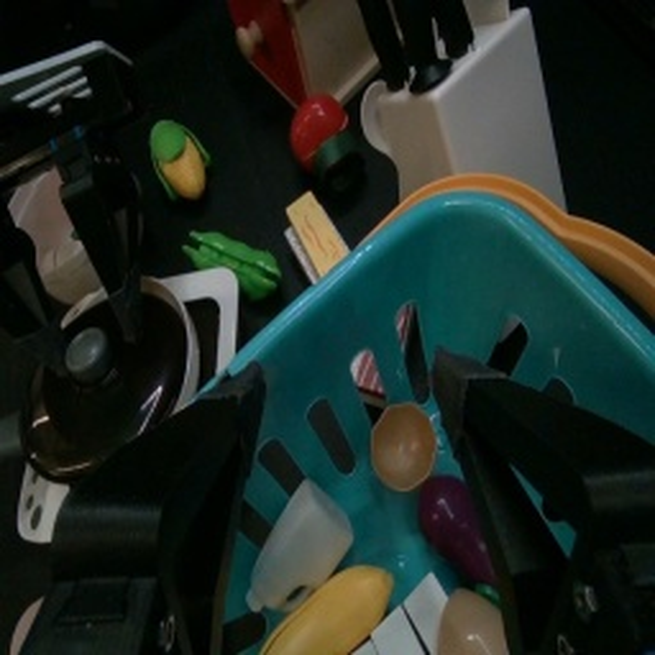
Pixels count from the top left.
The spot at column 129, row 548 is at a depth of 7.0 centimetres.
The camera's distance to the spot at column 106, row 510 comes out to 7.2 centimetres.
Comparing how far the spot at column 93, row 612 and the spot at column 500, row 507 are from the camera, the farther is the spot at column 500, row 507.
The real-world distance between the spot at column 500, row 507 and the spot at column 129, row 548 is approximately 9.2 centimetres.
